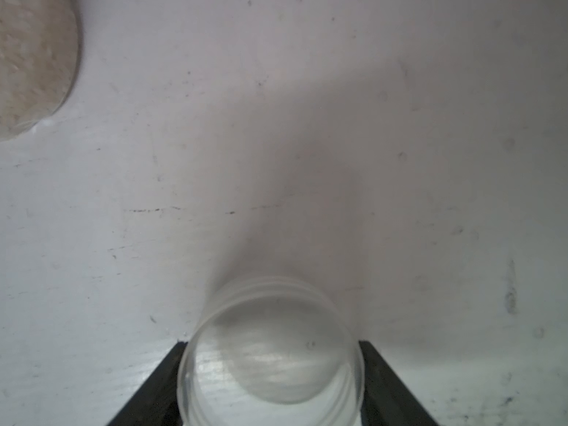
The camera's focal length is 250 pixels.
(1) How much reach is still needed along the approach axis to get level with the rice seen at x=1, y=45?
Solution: 3.3 cm
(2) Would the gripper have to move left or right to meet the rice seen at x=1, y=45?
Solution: left
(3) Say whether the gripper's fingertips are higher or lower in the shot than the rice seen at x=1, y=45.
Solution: lower
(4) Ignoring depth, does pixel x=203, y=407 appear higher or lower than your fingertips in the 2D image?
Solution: lower
